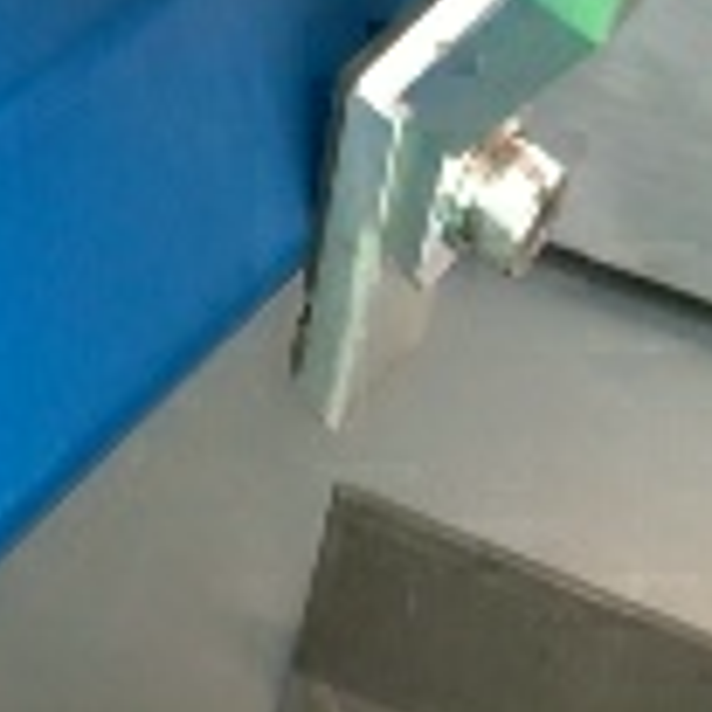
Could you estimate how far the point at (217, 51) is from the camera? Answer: About 12.2 cm
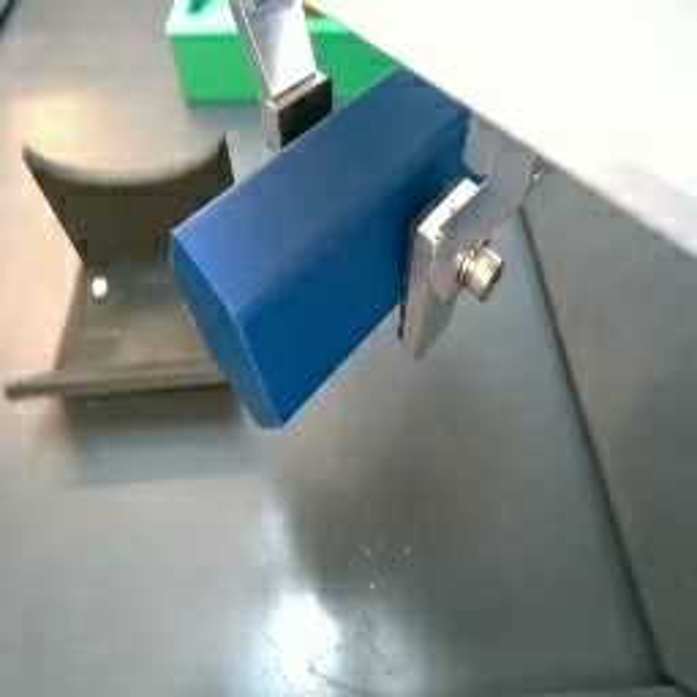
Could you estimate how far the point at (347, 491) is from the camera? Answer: About 23.9 cm
